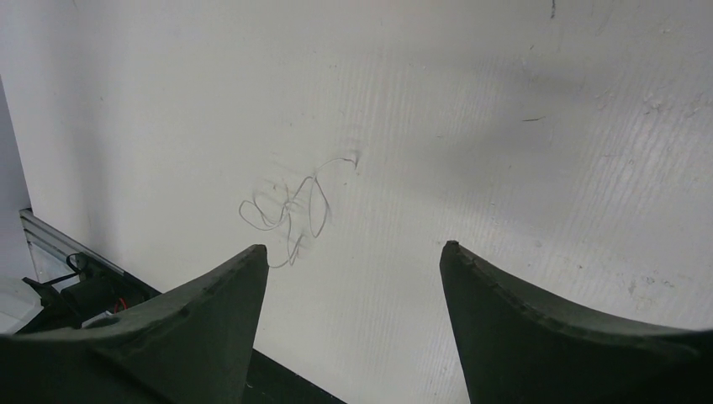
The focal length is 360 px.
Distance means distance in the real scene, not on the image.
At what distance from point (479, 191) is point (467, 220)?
0.026 metres

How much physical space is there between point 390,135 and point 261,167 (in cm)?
15.4

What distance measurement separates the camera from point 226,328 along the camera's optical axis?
3.98 inches

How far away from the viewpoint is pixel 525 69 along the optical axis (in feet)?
0.796

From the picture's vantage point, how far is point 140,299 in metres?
0.590

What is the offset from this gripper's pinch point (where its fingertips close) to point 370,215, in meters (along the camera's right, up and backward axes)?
(0.013, 0.009, -0.185)

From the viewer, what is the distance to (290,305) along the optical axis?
424mm

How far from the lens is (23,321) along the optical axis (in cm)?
54.8

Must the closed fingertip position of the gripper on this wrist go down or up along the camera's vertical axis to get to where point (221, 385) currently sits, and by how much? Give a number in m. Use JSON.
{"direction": "down", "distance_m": 0.031}

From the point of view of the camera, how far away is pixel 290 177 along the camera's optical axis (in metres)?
0.369

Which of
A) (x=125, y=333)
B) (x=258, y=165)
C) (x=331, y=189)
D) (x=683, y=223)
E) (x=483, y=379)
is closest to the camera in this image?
(x=125, y=333)

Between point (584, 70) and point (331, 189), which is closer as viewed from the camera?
point (584, 70)

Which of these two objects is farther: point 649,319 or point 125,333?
point 649,319

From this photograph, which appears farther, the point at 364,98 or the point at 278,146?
the point at 278,146

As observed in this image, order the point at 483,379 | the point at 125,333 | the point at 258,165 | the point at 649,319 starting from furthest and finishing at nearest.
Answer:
1. the point at 258,165
2. the point at 649,319
3. the point at 483,379
4. the point at 125,333

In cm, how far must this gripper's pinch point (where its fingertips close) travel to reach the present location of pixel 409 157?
16.8

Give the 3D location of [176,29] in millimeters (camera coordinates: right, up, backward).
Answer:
(-195, 189, -388)

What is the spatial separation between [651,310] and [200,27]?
46.1cm

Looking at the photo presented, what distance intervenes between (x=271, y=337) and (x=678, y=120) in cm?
44.2

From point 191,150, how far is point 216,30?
0.141 metres

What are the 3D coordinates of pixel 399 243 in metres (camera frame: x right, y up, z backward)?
(0.038, -0.035, -0.329)

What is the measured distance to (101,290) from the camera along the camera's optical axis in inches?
23.60

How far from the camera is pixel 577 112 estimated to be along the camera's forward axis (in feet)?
0.774

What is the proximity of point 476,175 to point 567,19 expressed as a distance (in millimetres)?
115

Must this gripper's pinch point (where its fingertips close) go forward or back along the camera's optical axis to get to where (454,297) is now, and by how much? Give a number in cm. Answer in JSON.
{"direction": "back", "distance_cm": 2.0}

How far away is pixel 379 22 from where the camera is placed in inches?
11.07

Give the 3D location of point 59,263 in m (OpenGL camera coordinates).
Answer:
(-0.602, -0.116, -0.725)
